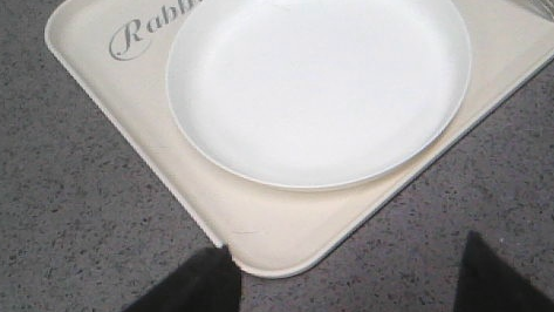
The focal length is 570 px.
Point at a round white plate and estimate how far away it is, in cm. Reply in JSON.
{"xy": [321, 66], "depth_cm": 36.4}
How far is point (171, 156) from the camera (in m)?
0.338
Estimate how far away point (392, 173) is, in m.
0.317
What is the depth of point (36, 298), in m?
0.302
